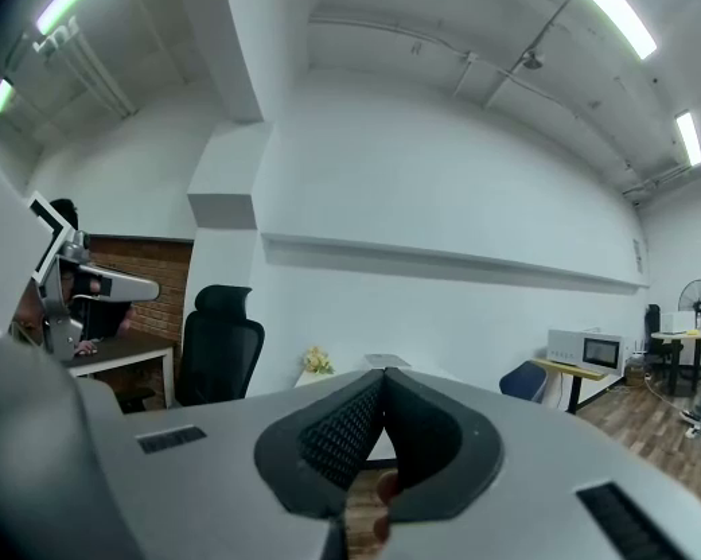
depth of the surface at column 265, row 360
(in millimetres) 1164 millimetres
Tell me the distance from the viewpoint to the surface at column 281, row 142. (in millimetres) 1144 millimetres
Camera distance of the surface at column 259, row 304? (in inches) 45.2 inches
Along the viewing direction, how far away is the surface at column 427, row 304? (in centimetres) 122.5 centimetres
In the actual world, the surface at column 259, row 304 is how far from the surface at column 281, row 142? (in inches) 40.2 inches
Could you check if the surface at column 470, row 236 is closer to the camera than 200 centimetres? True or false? true
